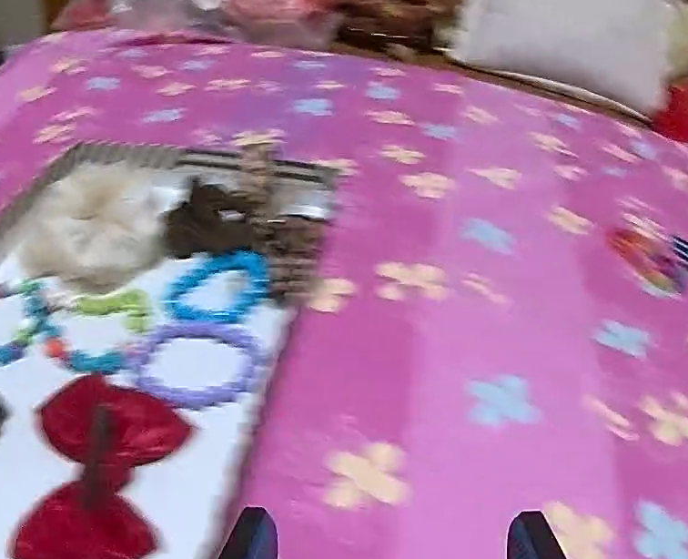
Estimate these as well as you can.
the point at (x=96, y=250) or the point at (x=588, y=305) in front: The point at (x=96, y=250).
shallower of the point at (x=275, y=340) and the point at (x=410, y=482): The point at (x=410, y=482).
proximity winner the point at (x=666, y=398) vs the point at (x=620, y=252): The point at (x=666, y=398).
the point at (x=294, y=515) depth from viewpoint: 23.2 cm.
